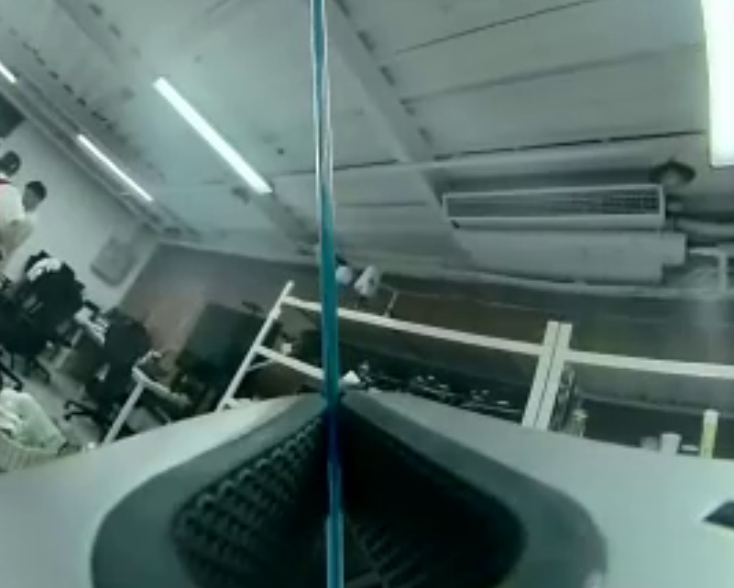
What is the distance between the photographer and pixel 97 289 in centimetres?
513.9

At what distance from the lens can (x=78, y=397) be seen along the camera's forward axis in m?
4.29

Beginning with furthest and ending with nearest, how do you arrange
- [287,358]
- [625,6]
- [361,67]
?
1. [287,358]
2. [361,67]
3. [625,6]

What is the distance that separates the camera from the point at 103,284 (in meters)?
5.17

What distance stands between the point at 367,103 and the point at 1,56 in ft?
15.34

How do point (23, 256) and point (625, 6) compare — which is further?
point (23, 256)

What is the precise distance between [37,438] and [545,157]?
2.96 meters

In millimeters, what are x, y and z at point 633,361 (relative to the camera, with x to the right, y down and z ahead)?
(1203, 344, 1785)

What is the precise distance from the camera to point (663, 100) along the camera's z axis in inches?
64.60

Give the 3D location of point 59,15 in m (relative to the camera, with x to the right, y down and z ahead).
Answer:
(-2.882, -2.489, 2.670)

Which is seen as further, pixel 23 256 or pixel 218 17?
pixel 23 256

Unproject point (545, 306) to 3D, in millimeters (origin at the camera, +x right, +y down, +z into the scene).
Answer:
(1249, 115, 2878)

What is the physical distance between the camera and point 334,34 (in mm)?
1842

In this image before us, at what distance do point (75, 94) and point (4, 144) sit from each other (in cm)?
139.2

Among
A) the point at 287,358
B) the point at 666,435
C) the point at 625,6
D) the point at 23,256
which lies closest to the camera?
the point at 625,6

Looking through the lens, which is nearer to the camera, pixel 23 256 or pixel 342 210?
pixel 342 210

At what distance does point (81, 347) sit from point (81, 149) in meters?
2.67

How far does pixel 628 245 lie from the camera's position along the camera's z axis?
2206mm

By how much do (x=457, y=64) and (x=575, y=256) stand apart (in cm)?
138.6

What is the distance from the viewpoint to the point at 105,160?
436.1cm

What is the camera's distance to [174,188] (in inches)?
189.10

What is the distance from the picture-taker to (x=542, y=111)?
6.578 feet

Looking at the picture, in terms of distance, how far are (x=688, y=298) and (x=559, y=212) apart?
3.412 ft
